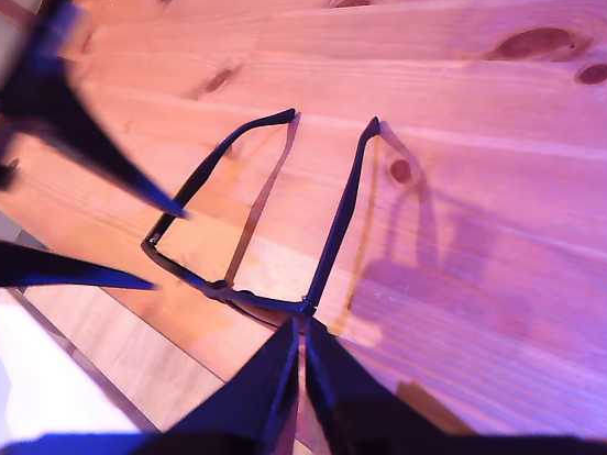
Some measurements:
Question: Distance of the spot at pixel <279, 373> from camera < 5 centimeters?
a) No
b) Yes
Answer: a)

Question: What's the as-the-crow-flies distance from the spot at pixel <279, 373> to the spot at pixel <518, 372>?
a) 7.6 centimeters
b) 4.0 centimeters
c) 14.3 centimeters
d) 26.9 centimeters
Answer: c)

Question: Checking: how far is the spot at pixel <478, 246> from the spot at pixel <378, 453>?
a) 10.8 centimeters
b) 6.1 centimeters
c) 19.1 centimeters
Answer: c)

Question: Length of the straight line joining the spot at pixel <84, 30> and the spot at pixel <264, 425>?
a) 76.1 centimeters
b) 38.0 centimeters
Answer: a)

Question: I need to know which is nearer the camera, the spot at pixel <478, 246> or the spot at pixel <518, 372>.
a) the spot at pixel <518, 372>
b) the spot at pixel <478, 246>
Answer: a)

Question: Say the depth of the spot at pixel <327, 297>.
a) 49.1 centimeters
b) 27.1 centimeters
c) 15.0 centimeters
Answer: b)

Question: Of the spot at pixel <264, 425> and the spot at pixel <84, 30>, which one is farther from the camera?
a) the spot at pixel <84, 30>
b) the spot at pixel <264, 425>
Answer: a)

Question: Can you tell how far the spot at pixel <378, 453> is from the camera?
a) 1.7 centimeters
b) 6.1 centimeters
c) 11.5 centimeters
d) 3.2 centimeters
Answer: b)

